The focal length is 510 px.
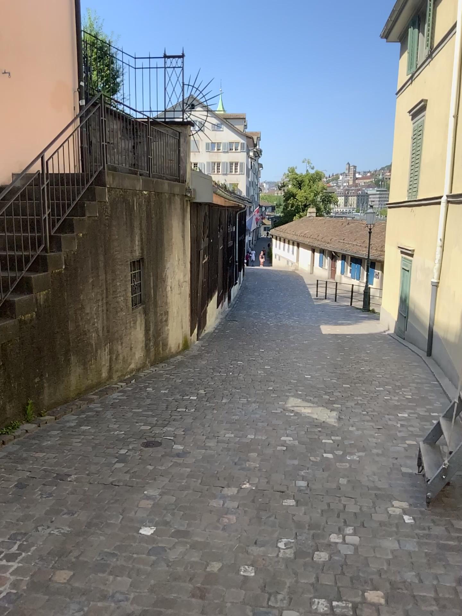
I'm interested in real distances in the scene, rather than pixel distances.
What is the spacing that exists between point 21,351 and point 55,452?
1129mm

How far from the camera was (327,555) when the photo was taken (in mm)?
2656

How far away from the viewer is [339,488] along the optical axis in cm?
349

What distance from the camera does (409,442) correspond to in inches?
176

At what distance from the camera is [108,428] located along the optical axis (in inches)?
187

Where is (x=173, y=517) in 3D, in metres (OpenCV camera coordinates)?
(-0.35, 1.25, 3.05)

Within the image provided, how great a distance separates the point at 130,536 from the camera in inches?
111

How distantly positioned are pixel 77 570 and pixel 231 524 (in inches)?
34.8

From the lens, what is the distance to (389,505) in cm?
326

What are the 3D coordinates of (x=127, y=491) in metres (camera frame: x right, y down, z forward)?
(-0.69, 1.23, 3.41)

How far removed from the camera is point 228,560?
8.53 ft

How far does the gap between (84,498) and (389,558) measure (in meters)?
1.87

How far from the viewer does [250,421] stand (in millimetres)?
4996

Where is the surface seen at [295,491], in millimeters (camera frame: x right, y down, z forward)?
(429, 1238, 3441)

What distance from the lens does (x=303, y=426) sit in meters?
4.85
